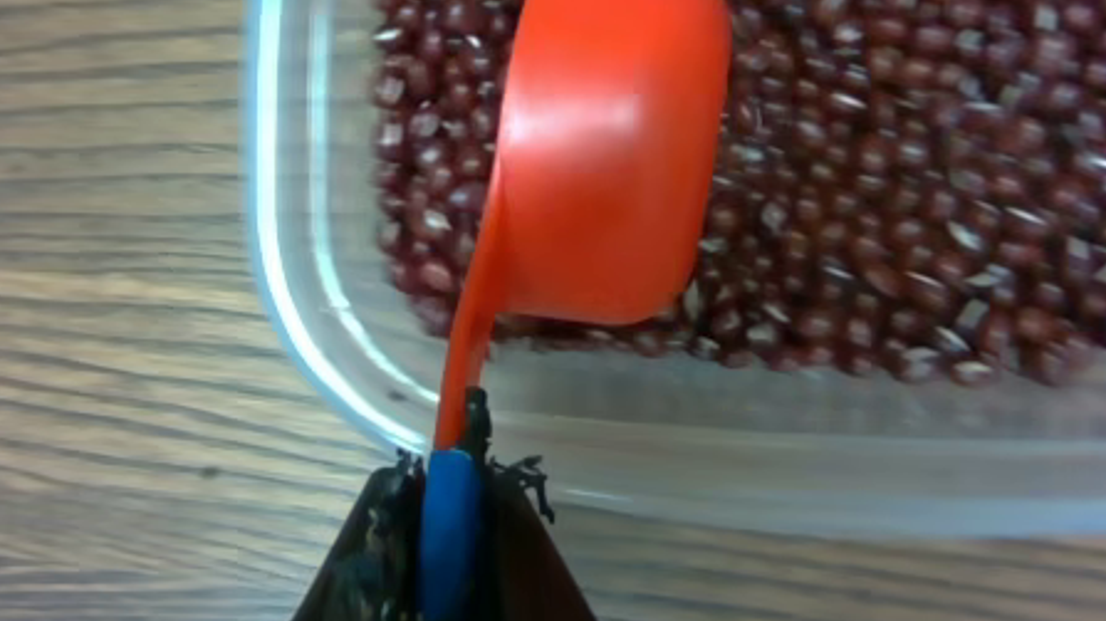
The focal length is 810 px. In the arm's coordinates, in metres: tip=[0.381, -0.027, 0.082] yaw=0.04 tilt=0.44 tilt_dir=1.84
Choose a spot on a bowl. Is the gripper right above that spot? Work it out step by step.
Bowl: at (817, 453)
Going straight down, the gripper lands at: (512, 372)
Offset right in the picture ≈ 0.066 m
Offset up in the picture ≈ -0.016 m
Picture right, in the arm's axes = (cos(yaw), sin(yaw)) = (cos(0.04), sin(0.04)) = (0.999, 0.040)
Picture up, in the arm's axes = (-sin(yaw), cos(yaw)) = (-0.040, 0.999)
Move = offset right × picture right + offset up × picture up = 0.066 × (0.999, 0.040) + (-0.016) × (-0.040, 0.999) = (0.067, -0.013) m
Goal = tip + move = (0.381, -0.027) + (0.067, -0.013) = (0.448, -0.040) m
Length of the move = √(0.067² + (-0.013)²) = 0.068 m
Lined up (within 0.02 m)? 0.068 ≥ 0.02, so no
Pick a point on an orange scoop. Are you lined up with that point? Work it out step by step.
Orange scoop: at (604, 124)
Going straight down, the gripper lands at: (512, 372)
Offset right in the picture ≈ 0.016 m
Offset up in the picture ≈ 0.047 m
Picture right, in the arm's axes = (cos(yaw), sin(yaw)) = (cos(0.04), sin(0.04)) = (0.999, 0.040)
Picture up, in the arm's axes = (-sin(yaw), cos(yaw)) = (-0.040, 0.999)
Move = offset right × picture right + offset up × picture up = 0.016 × (0.999, 0.040) + 0.047 × (-0.040, 0.999) = (0.014, 0.048) m
Goal = tip + move = (0.381, -0.027) + (0.014, 0.048) = (0.395, 0.021) m
Length of the move = √(0.014² + 0.048²) = 0.050 m
Lined up (within 0.02 m)? 0.050 ≥ 0.02, so no
